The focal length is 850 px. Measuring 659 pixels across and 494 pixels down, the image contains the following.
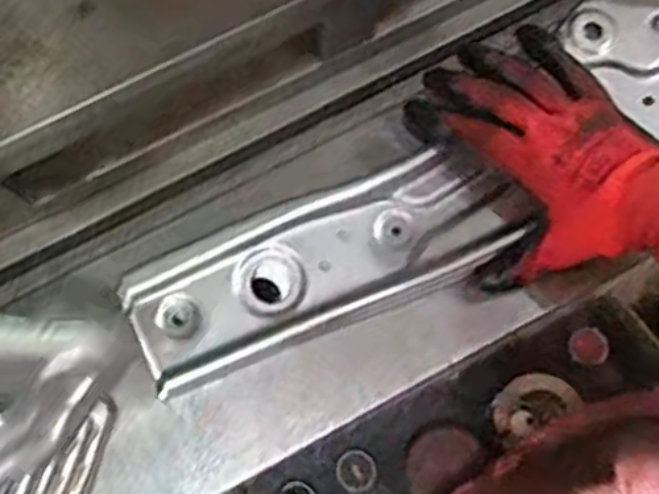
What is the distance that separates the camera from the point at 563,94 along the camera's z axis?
0.509 metres

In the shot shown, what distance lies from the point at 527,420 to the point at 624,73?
0.266 metres

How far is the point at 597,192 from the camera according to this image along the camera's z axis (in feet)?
1.558

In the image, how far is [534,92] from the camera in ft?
1.657

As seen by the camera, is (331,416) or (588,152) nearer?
(588,152)

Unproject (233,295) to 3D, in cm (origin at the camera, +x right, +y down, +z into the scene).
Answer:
(-5.8, 2.9, 51.6)

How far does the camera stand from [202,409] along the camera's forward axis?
0.535 m

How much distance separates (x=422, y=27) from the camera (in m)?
0.566

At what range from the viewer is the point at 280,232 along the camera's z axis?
0.521m

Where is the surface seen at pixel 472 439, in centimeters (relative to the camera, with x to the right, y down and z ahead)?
(10.6, 14.2, 64.1)

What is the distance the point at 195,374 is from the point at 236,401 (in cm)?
4.0

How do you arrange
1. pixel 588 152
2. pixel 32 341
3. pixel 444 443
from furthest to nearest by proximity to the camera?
1. pixel 444 443
2. pixel 588 152
3. pixel 32 341

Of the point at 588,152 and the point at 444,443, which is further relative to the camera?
the point at 444,443

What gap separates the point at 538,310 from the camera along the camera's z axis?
0.546m

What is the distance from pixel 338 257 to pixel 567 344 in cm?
23.1

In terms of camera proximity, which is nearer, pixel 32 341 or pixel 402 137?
pixel 32 341

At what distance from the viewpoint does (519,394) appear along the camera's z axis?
651mm

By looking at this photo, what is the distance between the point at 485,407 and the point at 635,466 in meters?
0.201

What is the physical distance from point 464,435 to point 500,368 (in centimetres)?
5.8

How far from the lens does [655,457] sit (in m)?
0.459

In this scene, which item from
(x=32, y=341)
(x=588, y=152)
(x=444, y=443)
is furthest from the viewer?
(x=444, y=443)

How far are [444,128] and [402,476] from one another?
0.902 feet

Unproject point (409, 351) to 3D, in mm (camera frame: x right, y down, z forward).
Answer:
(51, 66, 548)
